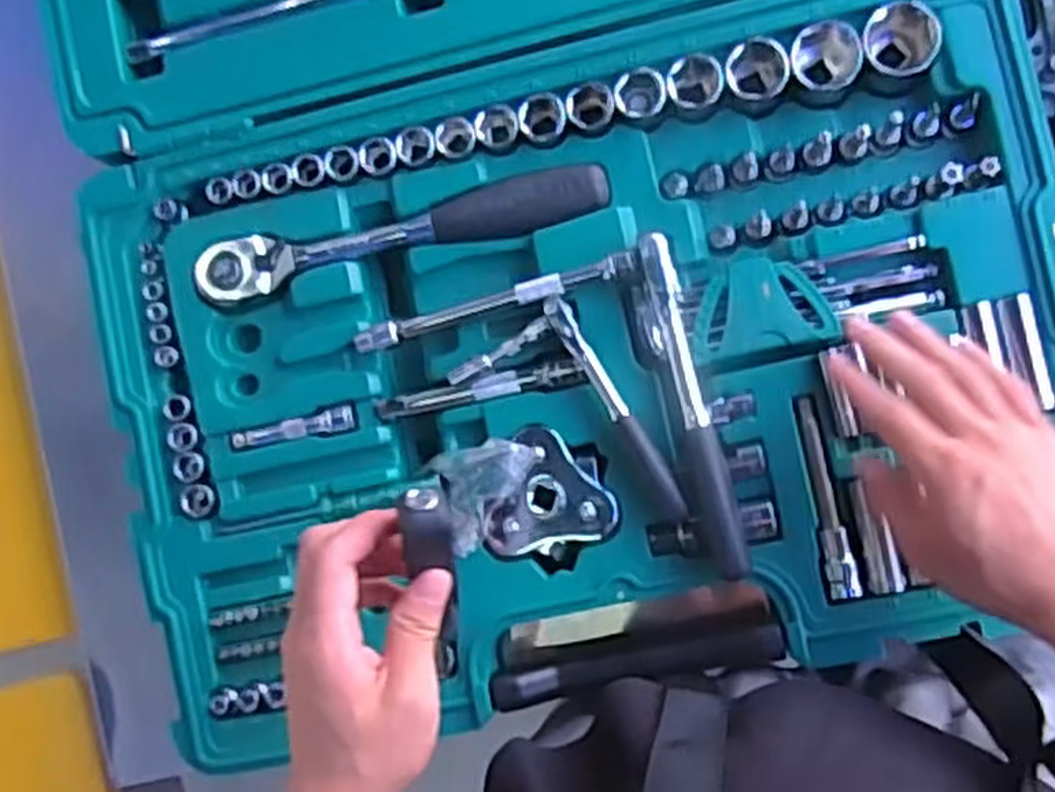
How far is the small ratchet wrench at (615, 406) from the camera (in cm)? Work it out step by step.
Opposite edges: (552, 297), (682, 525)
Actual size across the line of sight ≈ 14.7 cm
Size in the image = √((682 - 552)² + (525 - 297)²) = 262 px
Focal length ≈ 980 px
Depth = focal length · actual size / size in the image = 980 · 14.7 / 262 = 55.0 cm
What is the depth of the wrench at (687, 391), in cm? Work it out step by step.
Opposite edges: (645, 235), (729, 580)
Actual size across the line of sight ≈ 19.7 cm
Size in the image = √((729 - 645)² + (580 - 235)²) = 355 px
Depth = focal length · actual size / size in the image = 980 · 19.7 / 355 = 54.4 cm
